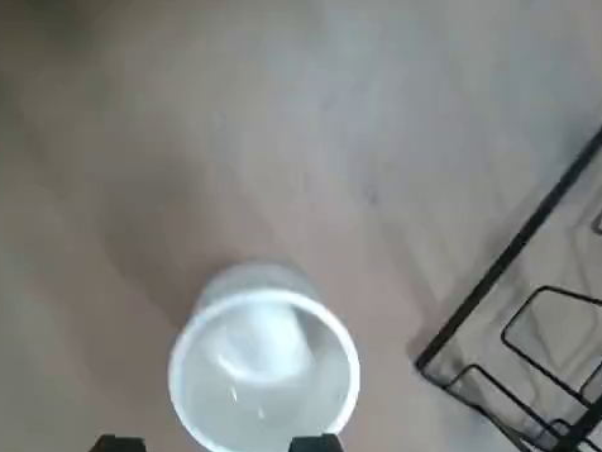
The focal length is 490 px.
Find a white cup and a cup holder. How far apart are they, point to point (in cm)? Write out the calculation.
White cup: pixel (262, 381), depth ~ 32.2 cm
Cup holder: pixel (550, 357), depth ~ 33.2 cm
Gap across the image ~ 19.8 cm
Depth gap = 33.2 - 32.2 = 1.0 cm
Total distance = sqrt(gap across the image**2 + depth gap**2) = sqrt(19.8**2 + 1.0**2) = 19.8 cm
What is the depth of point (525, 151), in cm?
29.3
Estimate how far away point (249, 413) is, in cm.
28.9
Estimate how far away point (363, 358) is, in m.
0.331
